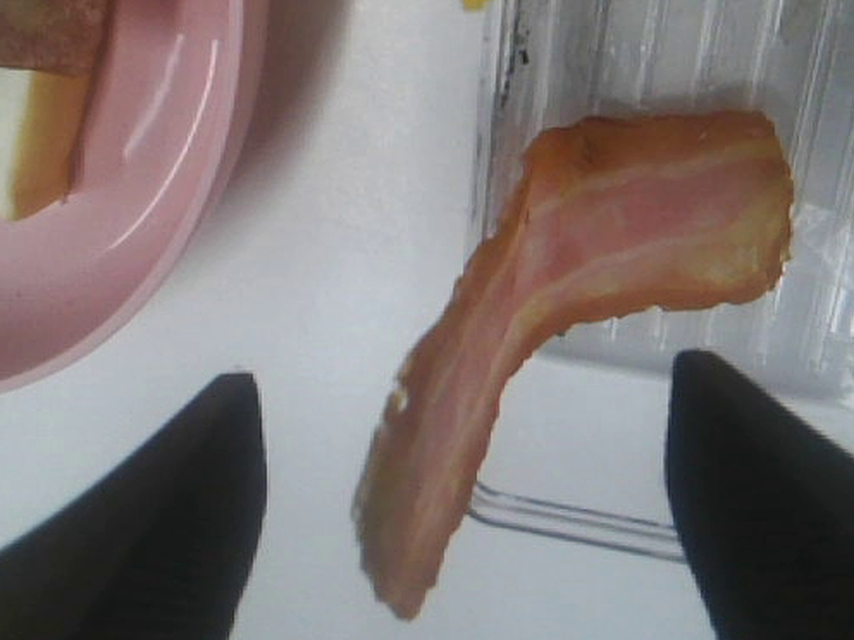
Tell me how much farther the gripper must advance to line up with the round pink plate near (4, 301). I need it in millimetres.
around 94 millimetres
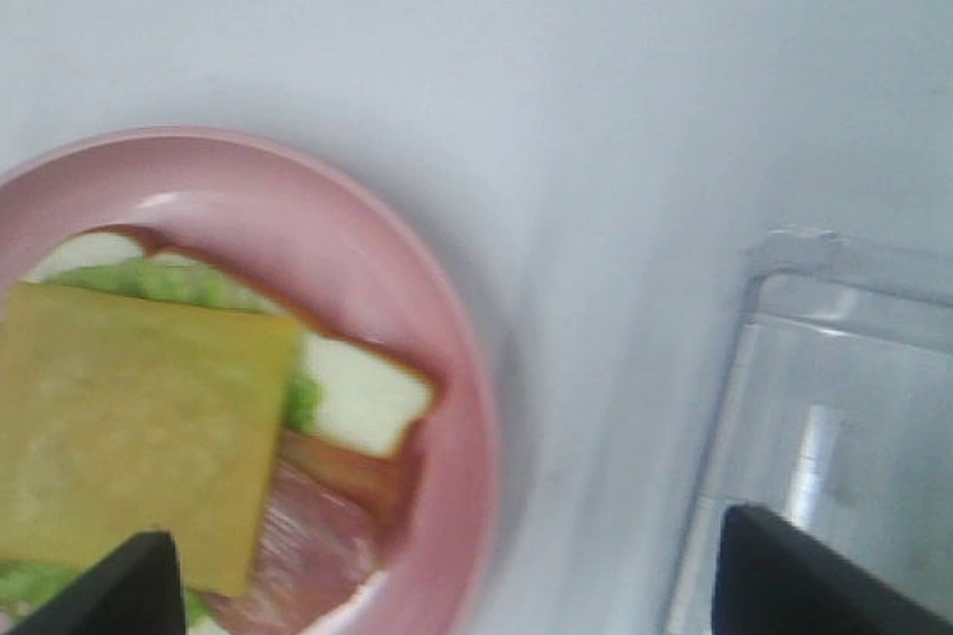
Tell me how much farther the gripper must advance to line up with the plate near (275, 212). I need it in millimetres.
around 174 millimetres
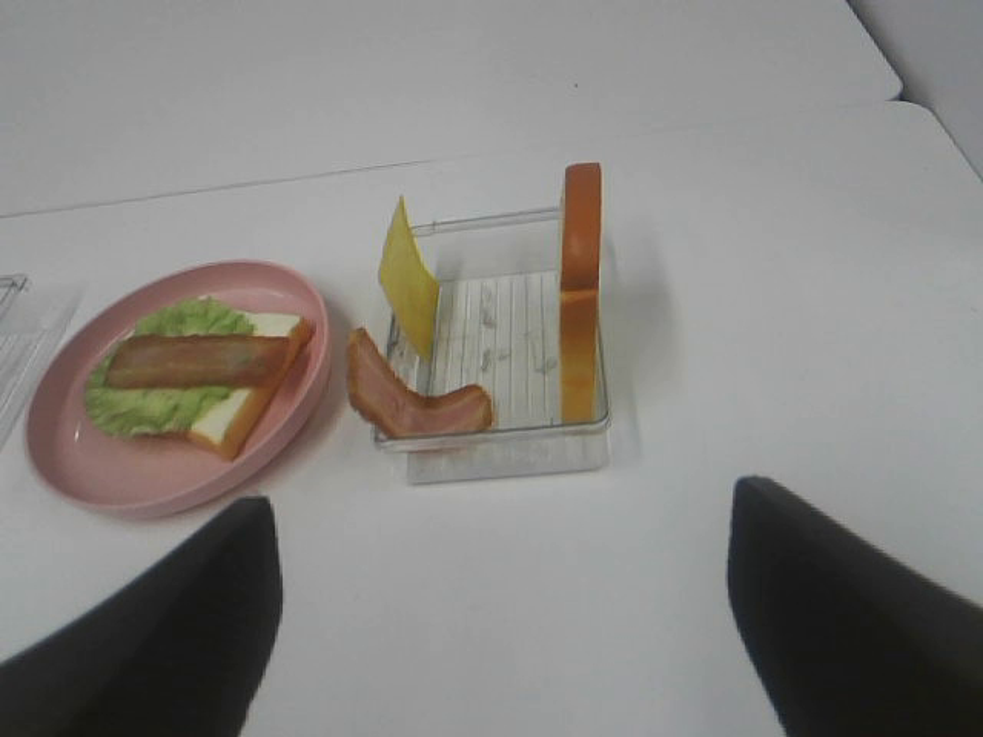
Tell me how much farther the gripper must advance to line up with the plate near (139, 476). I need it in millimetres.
around 330 millimetres
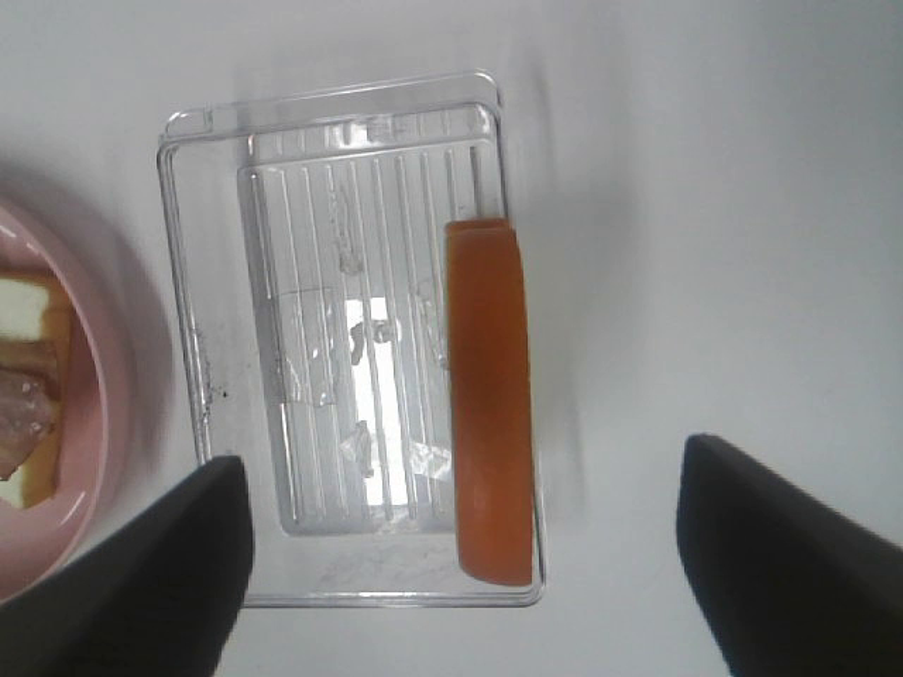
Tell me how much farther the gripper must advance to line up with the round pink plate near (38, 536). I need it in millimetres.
around 188 millimetres
